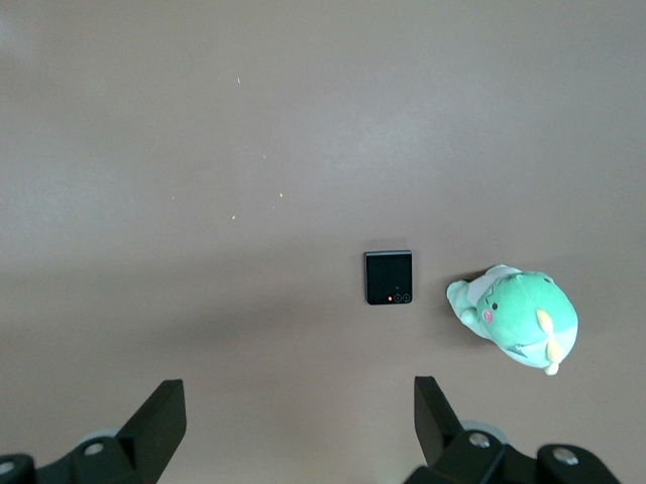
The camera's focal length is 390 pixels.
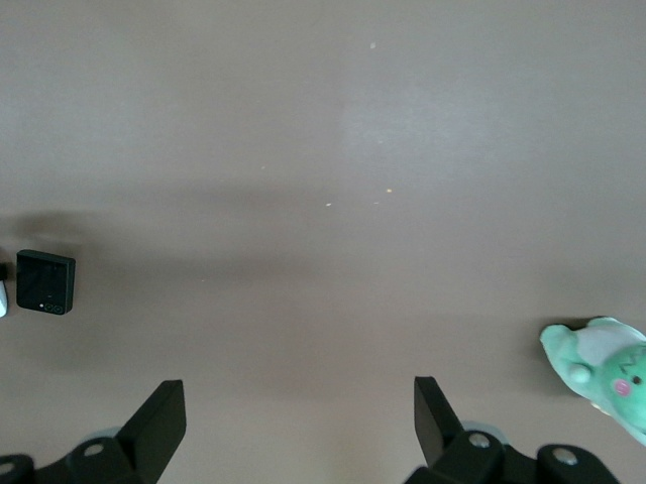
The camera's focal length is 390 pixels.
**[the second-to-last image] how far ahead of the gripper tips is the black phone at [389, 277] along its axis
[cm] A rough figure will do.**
Ignoring sideways offset, the black phone at [389, 277] is ahead of the fingertips along the approach axis by 43 centimeters.

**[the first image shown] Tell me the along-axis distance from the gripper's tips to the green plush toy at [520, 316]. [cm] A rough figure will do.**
The gripper's remaining advance to be level with the green plush toy at [520, 316] is 27 centimeters.

